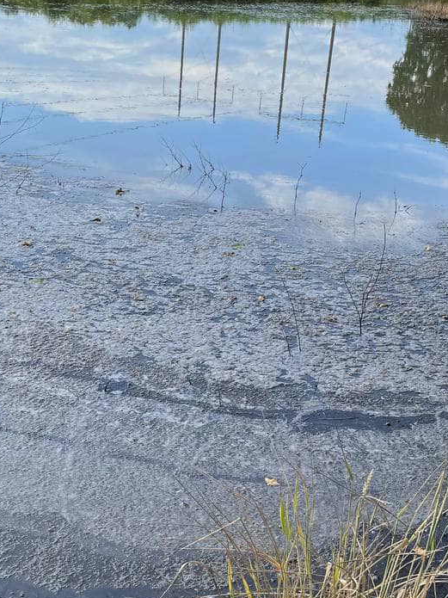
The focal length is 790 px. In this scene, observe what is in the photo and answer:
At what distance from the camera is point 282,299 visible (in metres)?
5.28

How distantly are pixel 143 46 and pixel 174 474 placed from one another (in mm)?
13426

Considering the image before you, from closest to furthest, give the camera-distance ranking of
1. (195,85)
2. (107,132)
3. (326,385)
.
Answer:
(326,385) → (107,132) → (195,85)

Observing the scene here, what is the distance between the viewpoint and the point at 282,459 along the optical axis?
3.61 metres

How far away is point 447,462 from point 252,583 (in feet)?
4.27

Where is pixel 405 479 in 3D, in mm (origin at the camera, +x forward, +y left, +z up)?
(3555, -806, -804)

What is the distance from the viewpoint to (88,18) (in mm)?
19695

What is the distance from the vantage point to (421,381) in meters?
4.39

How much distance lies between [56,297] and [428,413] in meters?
2.40

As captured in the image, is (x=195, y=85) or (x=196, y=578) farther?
(x=195, y=85)

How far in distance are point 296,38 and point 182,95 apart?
311 inches

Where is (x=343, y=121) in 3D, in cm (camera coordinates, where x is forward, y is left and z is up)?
(1101, -165, 245)

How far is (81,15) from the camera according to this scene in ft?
66.9

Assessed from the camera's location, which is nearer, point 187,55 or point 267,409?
point 267,409

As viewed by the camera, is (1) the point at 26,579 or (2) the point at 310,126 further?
(2) the point at 310,126

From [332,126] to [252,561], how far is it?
341 inches

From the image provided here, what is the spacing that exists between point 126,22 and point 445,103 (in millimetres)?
9544

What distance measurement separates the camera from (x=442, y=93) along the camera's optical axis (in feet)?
43.5

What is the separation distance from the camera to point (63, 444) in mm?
3622

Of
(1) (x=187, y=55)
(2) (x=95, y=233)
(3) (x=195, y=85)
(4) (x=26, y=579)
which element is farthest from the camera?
(1) (x=187, y=55)

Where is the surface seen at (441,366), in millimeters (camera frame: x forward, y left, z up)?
(4565, -1239, -388)

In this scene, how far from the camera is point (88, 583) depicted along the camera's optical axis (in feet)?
9.33

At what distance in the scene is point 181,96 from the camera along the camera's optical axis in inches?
460
